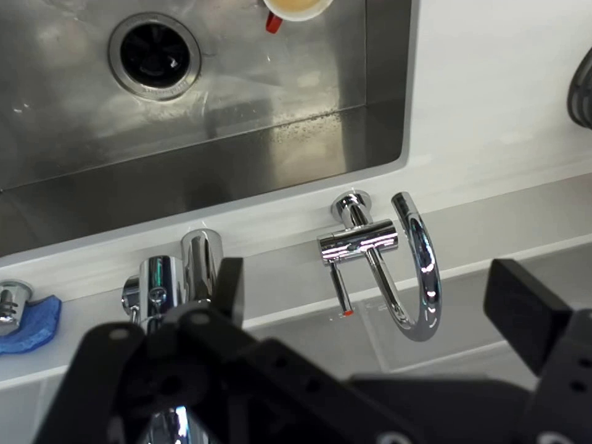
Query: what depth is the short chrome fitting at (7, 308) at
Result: 54.1 cm
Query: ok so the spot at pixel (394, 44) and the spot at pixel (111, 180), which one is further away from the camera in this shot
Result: the spot at pixel (111, 180)
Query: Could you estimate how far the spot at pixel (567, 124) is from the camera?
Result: 59.9 cm
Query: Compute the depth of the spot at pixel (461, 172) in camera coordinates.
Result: 62.1 cm
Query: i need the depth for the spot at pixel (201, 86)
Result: 62.8 cm
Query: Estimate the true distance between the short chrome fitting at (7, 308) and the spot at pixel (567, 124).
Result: 74.3 cm
